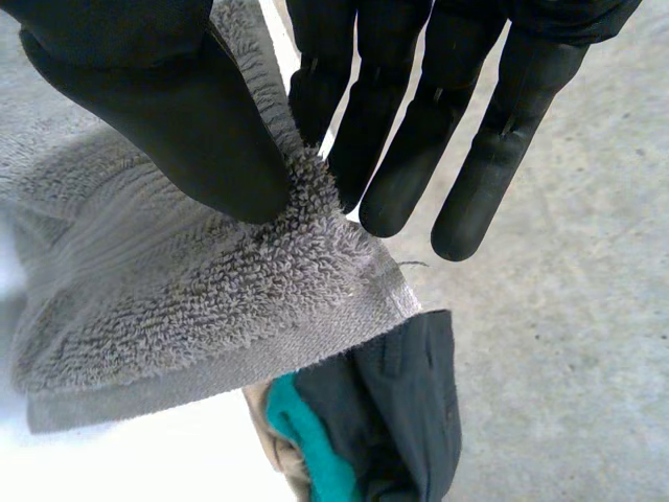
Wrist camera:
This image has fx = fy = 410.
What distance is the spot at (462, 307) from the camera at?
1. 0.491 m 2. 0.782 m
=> 2
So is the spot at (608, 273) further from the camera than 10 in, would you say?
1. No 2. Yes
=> 2
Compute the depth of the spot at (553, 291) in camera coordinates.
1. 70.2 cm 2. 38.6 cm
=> 1
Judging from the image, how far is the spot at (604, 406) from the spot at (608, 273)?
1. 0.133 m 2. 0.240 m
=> 2
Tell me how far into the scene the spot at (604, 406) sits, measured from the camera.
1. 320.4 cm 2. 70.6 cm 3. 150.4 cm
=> 2
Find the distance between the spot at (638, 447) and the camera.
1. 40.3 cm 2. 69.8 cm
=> 2
